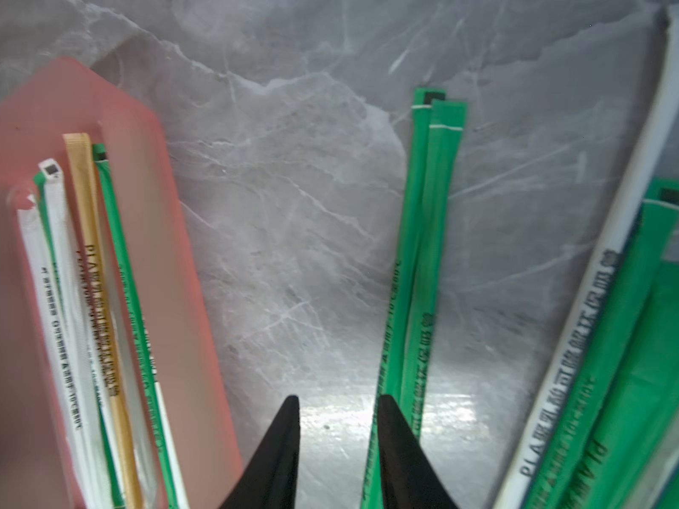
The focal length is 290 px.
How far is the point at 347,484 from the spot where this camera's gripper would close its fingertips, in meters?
0.081

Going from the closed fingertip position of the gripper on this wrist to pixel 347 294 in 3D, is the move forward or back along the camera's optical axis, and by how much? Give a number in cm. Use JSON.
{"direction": "forward", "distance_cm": 4.7}

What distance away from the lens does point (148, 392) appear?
17.6 cm

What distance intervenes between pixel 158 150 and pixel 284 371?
0.138 metres

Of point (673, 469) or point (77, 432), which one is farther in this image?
point (77, 432)

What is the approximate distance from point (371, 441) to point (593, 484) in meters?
0.088

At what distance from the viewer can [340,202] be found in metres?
0.140

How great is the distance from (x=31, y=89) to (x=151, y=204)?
8.5 centimetres

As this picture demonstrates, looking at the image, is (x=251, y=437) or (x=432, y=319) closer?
(x=432, y=319)

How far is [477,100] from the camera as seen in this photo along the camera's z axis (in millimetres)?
119

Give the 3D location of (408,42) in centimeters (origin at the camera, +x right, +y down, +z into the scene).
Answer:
(3.1, -8.8, 12.6)

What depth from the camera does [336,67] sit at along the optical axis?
13.7 cm

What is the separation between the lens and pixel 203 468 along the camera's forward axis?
0.141m

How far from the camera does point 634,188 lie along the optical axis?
104 mm

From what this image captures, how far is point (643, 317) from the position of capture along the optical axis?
10.5 centimetres

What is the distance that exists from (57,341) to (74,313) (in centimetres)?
3.9

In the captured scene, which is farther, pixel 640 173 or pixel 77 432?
pixel 77 432

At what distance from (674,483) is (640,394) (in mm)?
29

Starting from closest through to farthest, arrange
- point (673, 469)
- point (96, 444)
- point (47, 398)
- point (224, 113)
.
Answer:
point (673, 469)
point (224, 113)
point (96, 444)
point (47, 398)

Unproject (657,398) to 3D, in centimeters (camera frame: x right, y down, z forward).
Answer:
(11.5, 4.9, 10.4)

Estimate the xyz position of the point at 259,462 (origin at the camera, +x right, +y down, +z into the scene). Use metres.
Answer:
(-0.019, 0.045, 0.068)

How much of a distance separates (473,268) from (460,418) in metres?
0.063

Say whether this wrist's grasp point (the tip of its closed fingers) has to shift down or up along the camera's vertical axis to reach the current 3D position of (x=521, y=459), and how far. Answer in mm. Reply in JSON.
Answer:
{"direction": "down", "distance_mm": 32}

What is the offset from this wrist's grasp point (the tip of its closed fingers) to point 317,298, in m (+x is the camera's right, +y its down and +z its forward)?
(-0.012, -0.028, 0.052)

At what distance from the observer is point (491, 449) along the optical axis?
4.97 inches

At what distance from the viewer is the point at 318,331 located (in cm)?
14.9

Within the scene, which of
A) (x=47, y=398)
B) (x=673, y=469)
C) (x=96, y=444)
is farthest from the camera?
(x=47, y=398)
